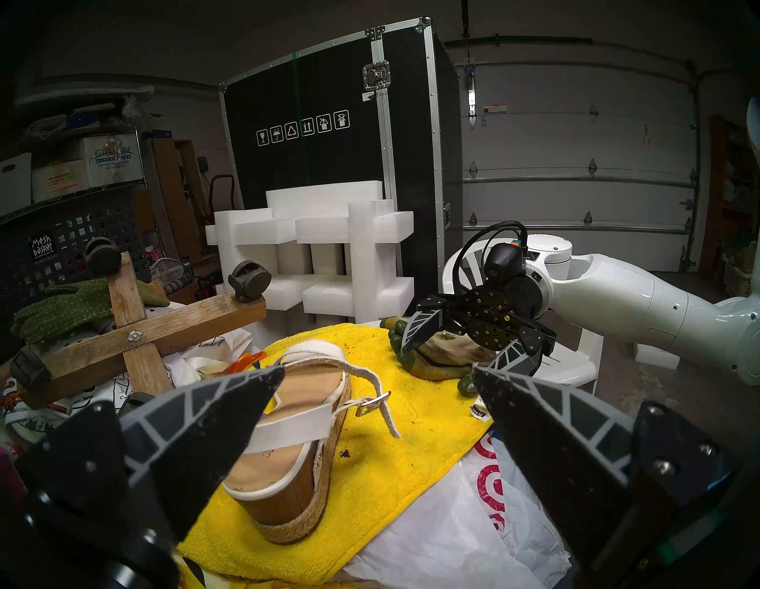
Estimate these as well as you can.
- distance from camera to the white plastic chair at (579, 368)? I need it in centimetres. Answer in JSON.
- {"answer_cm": 97.0}
